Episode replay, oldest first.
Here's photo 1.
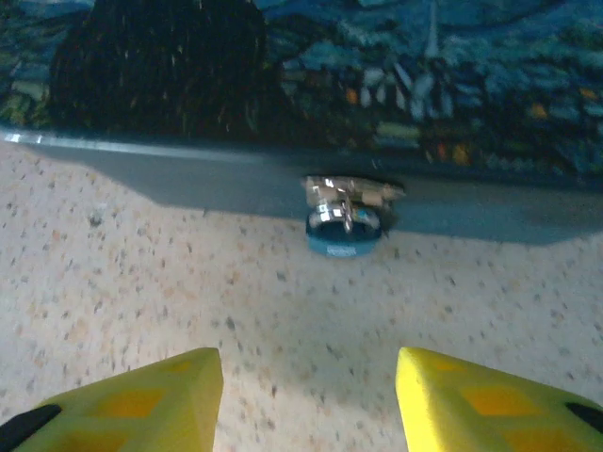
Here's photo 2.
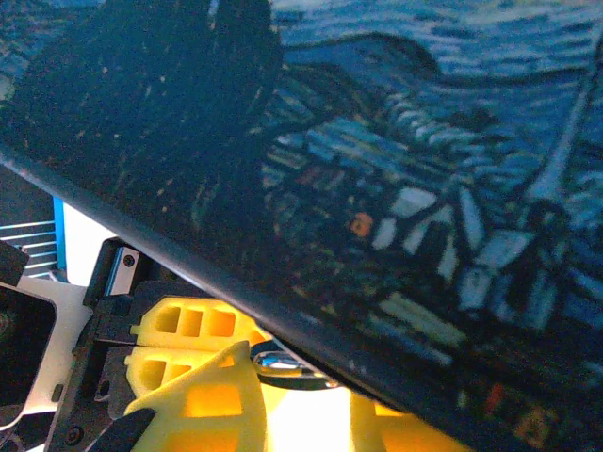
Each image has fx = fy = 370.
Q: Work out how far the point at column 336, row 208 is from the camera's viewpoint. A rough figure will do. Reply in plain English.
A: About 7 cm.
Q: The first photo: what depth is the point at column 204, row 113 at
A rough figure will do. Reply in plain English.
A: Looks like 8 cm.
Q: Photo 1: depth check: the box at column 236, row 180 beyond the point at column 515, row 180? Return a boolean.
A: true
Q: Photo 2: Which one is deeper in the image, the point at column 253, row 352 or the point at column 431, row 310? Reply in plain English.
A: I think the point at column 253, row 352.
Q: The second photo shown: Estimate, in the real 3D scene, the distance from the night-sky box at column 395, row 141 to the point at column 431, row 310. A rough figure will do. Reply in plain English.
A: 3 cm or so.
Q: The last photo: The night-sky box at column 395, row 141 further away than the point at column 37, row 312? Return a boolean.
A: false
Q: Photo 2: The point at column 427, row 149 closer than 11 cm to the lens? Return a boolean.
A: true
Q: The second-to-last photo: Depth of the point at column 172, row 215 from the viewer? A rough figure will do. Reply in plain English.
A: I'd estimate 15 cm.
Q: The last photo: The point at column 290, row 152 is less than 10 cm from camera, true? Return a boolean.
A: true
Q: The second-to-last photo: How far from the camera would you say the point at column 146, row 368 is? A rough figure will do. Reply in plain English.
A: It's roughly 8 cm from the lens.
